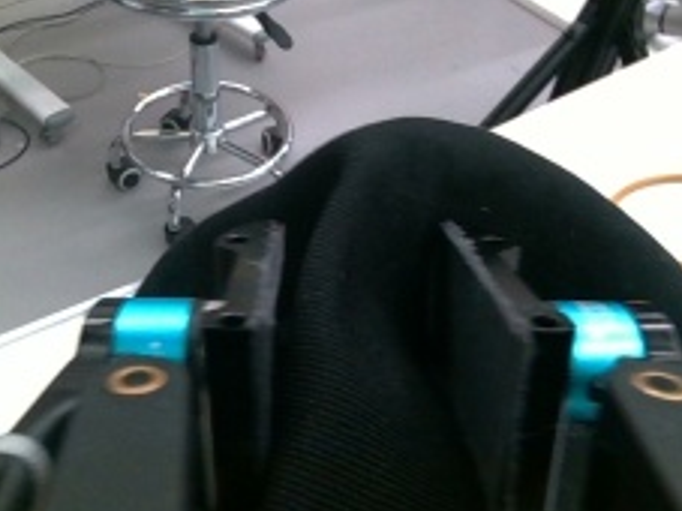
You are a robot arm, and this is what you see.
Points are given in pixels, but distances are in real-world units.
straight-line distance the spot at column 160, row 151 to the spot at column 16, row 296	16.6 inches
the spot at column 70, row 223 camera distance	45.7 inches
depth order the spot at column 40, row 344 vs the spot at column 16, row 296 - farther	the spot at column 16, row 296
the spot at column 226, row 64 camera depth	63.7 inches
